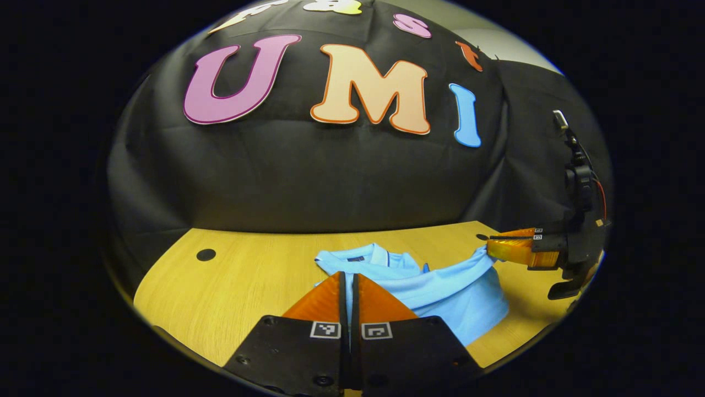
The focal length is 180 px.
**please estimate depth for the desk @ [248, 275]**
0.271 metres.

**Can you estimate how far the spot at pixel [252, 115] is from the desk @ [248, 275]?**
0.385 metres.

**What is the distance between the spot at pixel [379, 216] and the spot at pixel [205, 209], measured point to point?**
0.496 metres.

**How far is the spot at pixel [262, 148] from me, looking through this camera?**
0.346 metres.

**Tell me how much more distant the spot at pixel [486, 153] is than the spot at pixel [205, 209].**
0.161 metres.

**Work out which of the spot at pixel [252, 115] and the spot at pixel [459, 162] is closer to the camera.**
The spot at pixel [252, 115].

